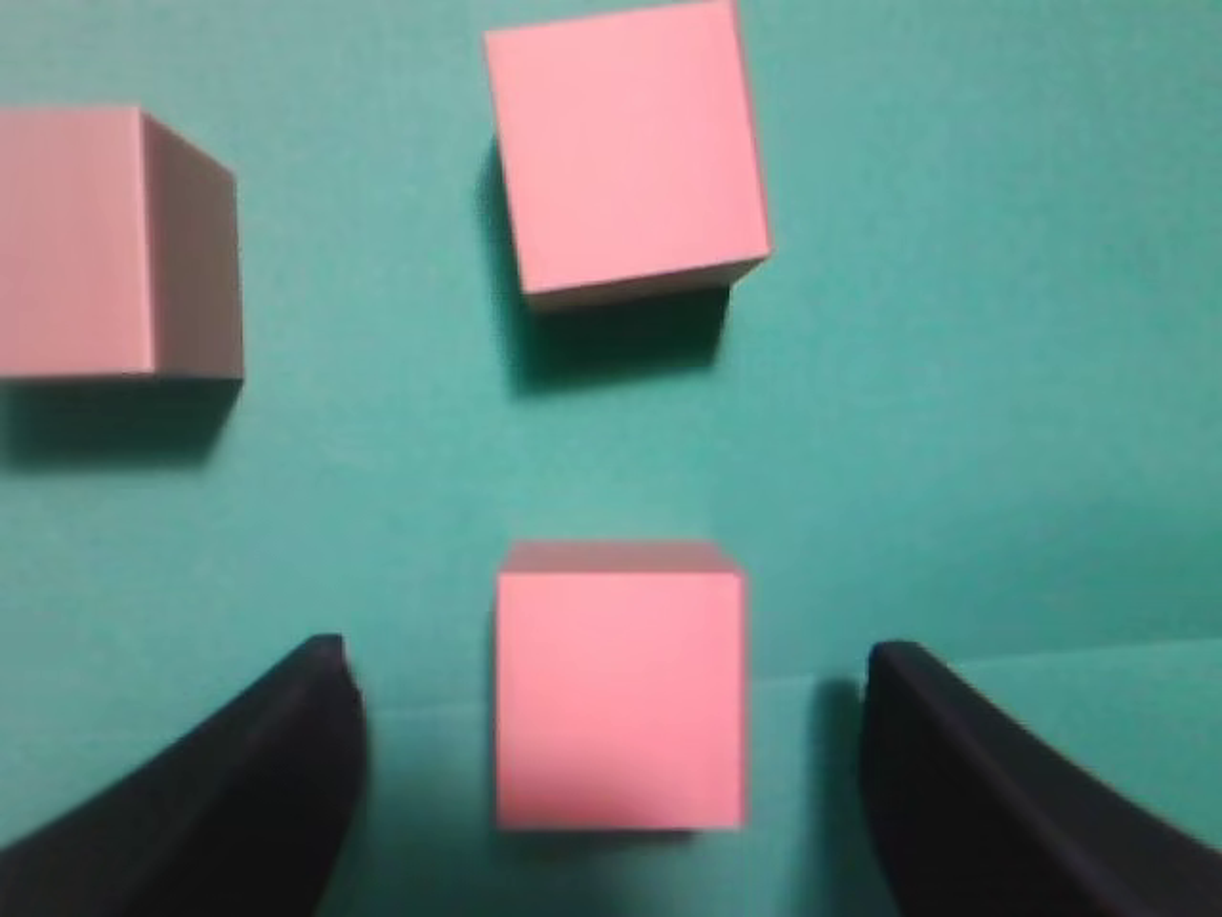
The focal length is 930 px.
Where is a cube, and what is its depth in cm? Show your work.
Location: (621, 635)
Edge pixels: (497, 686), (745, 686)
Size in the image = 745 - 497 = 248 px
Physical size ≈ 3.0 cm
Distance = focal length · physical size / size in the image = 930 · 3.0 / 248 = 11.2 cm
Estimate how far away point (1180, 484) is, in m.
0.144
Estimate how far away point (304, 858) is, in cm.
10.0
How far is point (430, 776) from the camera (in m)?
0.140
